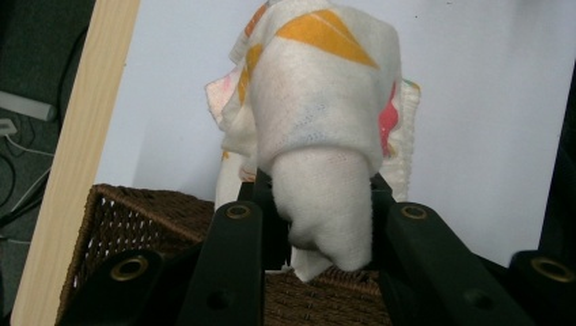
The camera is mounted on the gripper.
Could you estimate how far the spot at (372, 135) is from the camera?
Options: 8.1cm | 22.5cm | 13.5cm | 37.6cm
8.1cm
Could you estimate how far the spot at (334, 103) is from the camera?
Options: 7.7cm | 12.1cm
7.7cm
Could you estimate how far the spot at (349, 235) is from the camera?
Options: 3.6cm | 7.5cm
7.5cm
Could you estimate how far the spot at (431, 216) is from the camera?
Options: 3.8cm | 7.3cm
7.3cm
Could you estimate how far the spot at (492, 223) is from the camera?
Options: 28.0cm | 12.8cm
28.0cm
